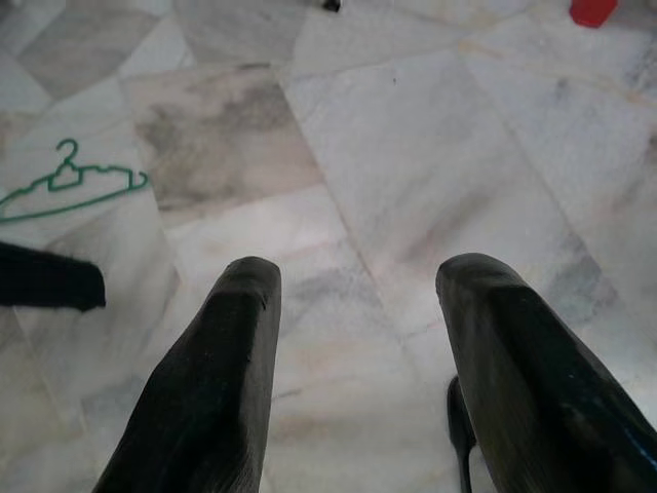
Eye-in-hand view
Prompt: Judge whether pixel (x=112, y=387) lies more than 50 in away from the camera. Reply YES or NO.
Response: NO

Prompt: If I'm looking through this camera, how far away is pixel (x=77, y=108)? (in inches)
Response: 34.3 in

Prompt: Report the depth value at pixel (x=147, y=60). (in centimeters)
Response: 87.4 cm

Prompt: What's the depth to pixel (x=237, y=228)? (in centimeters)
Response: 73.3 cm

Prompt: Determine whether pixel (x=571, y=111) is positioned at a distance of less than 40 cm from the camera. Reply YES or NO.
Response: NO

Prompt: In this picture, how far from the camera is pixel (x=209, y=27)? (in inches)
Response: 34.3 in

